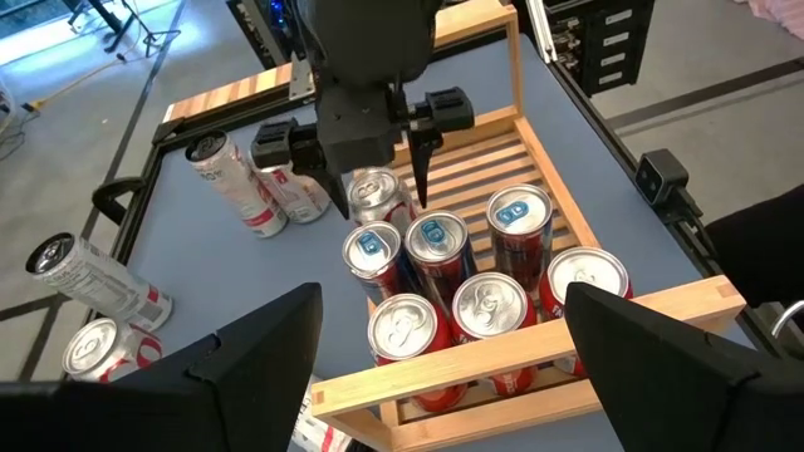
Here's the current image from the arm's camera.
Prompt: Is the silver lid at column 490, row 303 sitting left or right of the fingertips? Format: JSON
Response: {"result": "right"}

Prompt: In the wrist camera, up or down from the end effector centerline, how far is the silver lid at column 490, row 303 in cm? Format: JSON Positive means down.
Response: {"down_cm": 9.7}

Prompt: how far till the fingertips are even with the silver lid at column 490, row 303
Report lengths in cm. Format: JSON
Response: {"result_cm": 16.5}

